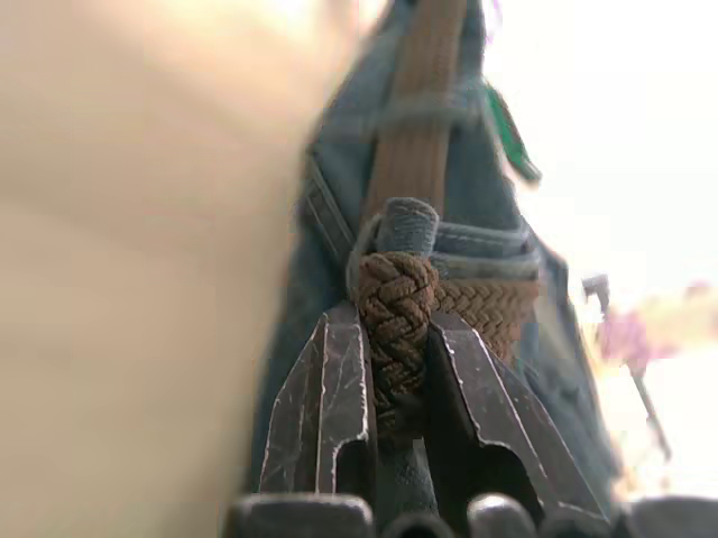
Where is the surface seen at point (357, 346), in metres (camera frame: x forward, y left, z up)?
(0.073, 0.000, -0.013)

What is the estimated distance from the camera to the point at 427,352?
0.262ft

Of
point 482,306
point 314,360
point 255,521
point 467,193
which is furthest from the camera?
point 467,193

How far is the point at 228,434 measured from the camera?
124 mm

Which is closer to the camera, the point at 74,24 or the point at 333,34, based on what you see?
the point at 74,24

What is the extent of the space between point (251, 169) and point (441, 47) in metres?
0.10

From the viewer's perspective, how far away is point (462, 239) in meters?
0.14

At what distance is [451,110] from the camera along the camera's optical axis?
0.545 ft

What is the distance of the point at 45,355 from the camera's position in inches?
3.87

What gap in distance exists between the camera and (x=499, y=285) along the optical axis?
0.13m

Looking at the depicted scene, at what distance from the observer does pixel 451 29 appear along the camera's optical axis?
200 mm

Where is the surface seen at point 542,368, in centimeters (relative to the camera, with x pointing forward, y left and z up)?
(29.7, -12.4, -6.8)

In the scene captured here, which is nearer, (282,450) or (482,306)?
(282,450)

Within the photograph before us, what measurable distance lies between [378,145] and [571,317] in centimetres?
38.1

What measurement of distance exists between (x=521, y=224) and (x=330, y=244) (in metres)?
0.07

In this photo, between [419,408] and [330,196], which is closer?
[419,408]

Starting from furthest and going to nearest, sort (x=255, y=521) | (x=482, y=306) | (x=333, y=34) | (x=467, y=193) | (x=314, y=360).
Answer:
(x=333, y=34) > (x=467, y=193) > (x=482, y=306) > (x=314, y=360) > (x=255, y=521)

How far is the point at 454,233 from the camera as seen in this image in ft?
0.46

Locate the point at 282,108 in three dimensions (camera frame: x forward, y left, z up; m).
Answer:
(0.212, 0.038, 0.077)

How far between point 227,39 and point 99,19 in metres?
0.06

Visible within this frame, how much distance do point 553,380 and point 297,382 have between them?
0.956ft

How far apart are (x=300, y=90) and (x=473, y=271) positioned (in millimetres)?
153

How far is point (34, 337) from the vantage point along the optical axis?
98 mm
